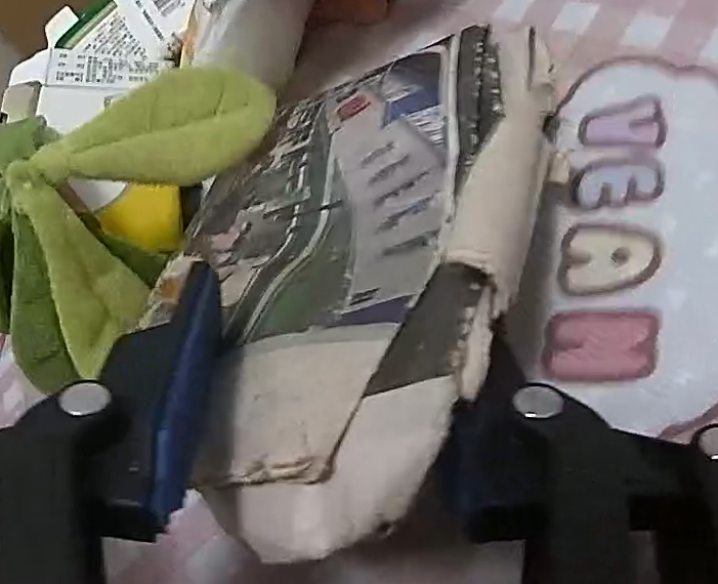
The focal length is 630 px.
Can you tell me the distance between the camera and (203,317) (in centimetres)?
10.5

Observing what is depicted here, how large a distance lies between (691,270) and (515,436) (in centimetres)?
5.6

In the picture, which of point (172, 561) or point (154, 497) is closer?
point (154, 497)

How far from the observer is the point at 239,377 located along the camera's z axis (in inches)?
4.48

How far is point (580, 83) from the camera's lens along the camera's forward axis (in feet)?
0.48

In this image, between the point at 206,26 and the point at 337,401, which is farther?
the point at 206,26

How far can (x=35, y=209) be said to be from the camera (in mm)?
143

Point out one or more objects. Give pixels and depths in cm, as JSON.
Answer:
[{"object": "printed paper bag", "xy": [362, 273], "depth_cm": 11.6}]

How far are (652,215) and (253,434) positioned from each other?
8.8 cm

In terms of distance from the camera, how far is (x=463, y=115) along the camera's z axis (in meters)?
0.13

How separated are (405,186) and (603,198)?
4.4 centimetres

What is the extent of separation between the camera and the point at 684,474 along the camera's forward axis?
0.239ft

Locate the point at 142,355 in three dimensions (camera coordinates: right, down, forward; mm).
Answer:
(-34, 11, 96)

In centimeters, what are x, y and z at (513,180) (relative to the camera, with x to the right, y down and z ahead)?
(2.8, -1.9, 11.2)

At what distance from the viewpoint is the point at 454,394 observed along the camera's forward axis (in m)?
0.09

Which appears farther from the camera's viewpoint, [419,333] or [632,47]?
[632,47]

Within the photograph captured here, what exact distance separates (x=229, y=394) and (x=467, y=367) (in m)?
0.04

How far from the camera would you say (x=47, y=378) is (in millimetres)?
169
